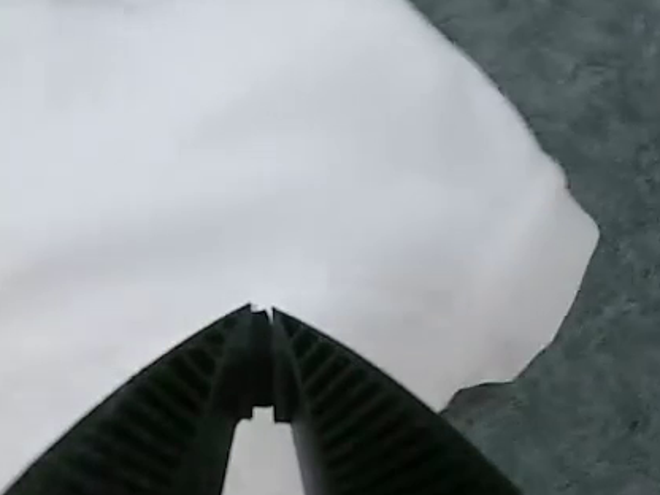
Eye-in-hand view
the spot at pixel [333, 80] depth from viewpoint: 7 in
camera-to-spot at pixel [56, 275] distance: 7 in
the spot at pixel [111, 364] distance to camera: 7 in
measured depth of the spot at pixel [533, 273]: 8 in
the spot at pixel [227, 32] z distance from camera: 7 in
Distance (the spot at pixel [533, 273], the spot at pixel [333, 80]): 3 in
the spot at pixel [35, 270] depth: 7 in
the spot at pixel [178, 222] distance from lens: 7 in
